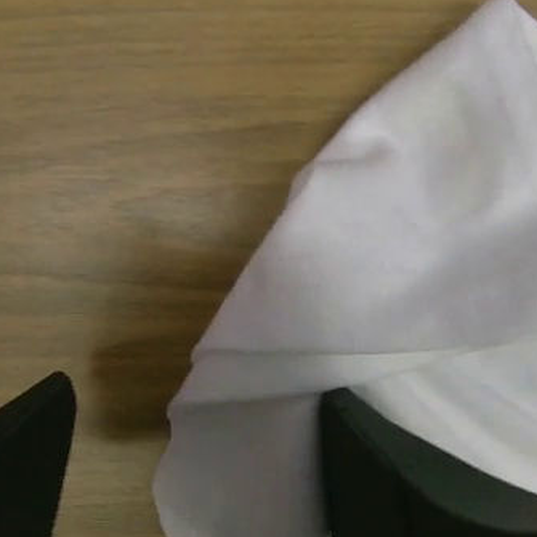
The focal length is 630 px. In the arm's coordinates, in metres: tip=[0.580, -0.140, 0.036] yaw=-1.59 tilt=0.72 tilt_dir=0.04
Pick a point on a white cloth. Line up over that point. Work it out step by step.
White cloth: pixel (512, 194)
Where the gripper would land: (188, 386)
Gap right in the picture ≈ 0.069 m
Gap up in the picture ≈ 0.044 m
Picture right, in the arm's axes = (cos(yaw), sin(yaw)) = (cos(-1.59), sin(-1.59)) = (-0.019, -1.000)
Picture up, in the arm's axes = (-sin(yaw), cos(yaw)) = (1.000, -0.019)
Move = gap right · picture right + gap up · picture up = 0.069 · (-0.019, -1.000) + 0.044 · (1.000, -0.019) = (0.043, -0.070) m
Goal = tip + move = (0.580, -0.140) + (0.043, -0.070) = (0.623, -0.210) m
Distance to move = √(0.043² + (-0.070)²) = 0.082 m
Lined up before moving (within 0.02 m)? 0.082 ≥ 0.02, so no
